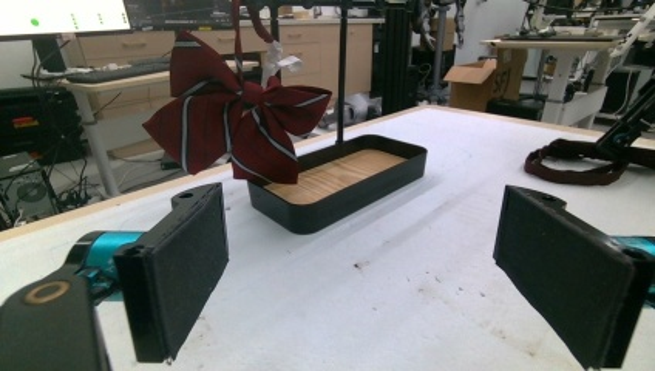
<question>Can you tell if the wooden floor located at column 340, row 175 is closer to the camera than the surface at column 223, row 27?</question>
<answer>Yep</answer>
